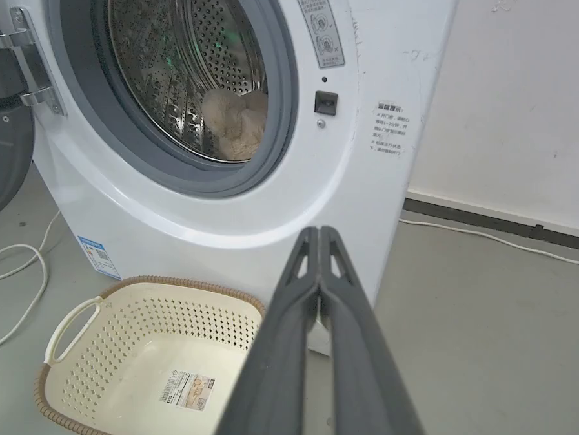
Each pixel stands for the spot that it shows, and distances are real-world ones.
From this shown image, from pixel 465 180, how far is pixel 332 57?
68.3 cm

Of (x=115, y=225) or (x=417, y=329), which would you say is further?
(x=417, y=329)

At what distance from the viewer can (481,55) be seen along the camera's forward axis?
643 millimetres

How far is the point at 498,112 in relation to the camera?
0.691 metres

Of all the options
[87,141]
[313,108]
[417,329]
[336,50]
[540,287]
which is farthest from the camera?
[540,287]

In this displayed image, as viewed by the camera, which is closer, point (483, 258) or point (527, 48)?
point (527, 48)

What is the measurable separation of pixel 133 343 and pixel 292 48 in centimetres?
58.1

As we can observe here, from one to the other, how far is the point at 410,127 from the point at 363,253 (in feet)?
0.545

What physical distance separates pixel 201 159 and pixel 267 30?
0.930ft

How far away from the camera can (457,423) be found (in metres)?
0.507

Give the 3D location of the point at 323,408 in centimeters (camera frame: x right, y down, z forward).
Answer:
(5.5, 31.8, 52.0)

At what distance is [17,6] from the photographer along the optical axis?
15.65 inches

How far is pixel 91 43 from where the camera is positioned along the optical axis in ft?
1.455

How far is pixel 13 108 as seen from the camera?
1.421 ft

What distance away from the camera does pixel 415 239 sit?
2.798ft

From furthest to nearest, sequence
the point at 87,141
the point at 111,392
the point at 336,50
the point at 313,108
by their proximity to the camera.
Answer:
the point at 111,392 → the point at 87,141 → the point at 313,108 → the point at 336,50

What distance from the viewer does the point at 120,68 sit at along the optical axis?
1.618ft

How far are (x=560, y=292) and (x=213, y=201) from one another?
32.19 inches

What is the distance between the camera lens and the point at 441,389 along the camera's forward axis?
0.551m

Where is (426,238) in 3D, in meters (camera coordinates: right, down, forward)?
(0.380, 0.058, 0.851)

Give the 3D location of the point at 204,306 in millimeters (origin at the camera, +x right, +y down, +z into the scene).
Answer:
(-150, 156, 569)

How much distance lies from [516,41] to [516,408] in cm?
70.9

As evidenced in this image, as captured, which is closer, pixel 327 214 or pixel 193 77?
pixel 327 214
